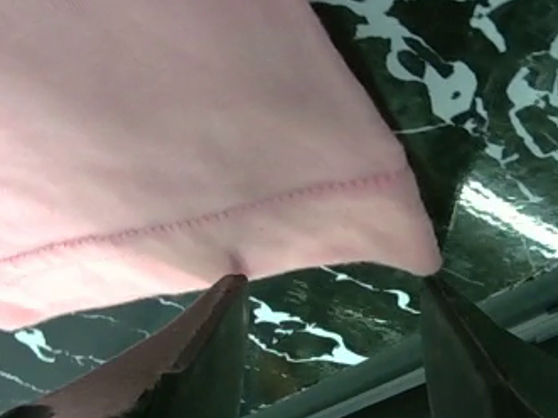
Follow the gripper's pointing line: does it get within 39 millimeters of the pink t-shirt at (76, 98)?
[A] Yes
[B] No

B

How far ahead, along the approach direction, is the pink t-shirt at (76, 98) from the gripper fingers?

8 millimeters.

